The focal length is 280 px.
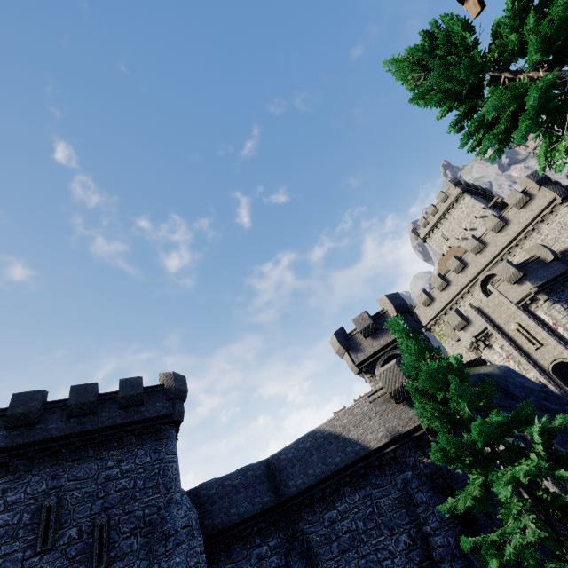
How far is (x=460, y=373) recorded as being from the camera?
11078 mm

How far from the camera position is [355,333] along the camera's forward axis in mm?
23375

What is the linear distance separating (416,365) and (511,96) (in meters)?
9.59

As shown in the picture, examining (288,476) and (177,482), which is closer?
(177,482)

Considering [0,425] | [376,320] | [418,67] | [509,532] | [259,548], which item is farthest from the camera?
[376,320]

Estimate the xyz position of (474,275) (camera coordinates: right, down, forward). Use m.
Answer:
(22.35, -0.99, 33.34)

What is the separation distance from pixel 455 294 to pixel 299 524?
3029cm

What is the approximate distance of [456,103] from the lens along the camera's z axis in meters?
11.7

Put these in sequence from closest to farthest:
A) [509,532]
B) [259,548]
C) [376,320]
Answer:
1. [509,532]
2. [259,548]
3. [376,320]

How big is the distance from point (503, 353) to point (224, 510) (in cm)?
2772

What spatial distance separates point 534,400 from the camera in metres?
15.2

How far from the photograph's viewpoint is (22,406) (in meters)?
15.3

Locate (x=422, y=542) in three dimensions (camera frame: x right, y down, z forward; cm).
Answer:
(661, 1239, 1360)

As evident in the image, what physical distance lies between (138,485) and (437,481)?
1559 centimetres

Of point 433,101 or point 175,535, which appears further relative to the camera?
point 175,535

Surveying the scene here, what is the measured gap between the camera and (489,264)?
105ft

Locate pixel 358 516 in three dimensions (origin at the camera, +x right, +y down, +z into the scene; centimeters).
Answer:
(408, 1264, 1547)

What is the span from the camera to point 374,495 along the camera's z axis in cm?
1542

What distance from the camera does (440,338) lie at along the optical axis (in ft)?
122

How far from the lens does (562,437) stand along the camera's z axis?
1252cm

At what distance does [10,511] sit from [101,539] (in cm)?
432

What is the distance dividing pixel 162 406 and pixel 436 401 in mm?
15843

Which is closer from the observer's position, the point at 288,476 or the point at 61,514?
the point at 61,514
